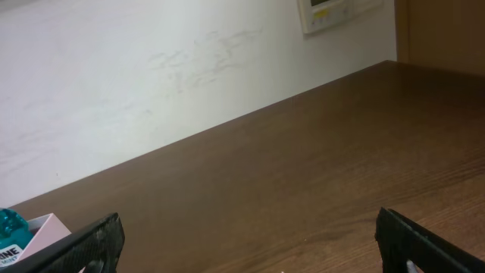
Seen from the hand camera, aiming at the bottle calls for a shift down.
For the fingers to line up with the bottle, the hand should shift 9.9 in left.
